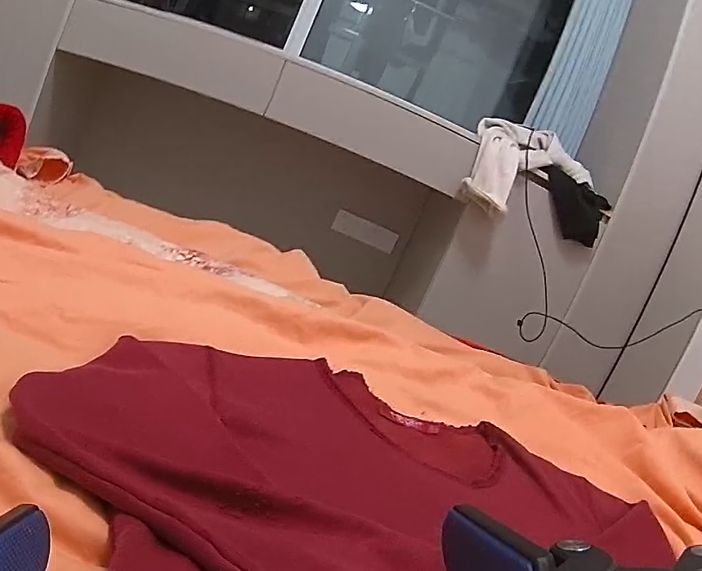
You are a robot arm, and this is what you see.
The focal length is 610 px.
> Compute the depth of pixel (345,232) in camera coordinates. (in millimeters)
2466
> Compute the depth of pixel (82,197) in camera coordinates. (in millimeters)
1140
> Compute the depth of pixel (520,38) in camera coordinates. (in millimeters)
2712
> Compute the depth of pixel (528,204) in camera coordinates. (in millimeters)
1977
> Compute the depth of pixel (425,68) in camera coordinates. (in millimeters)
2680
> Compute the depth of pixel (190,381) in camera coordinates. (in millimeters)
410
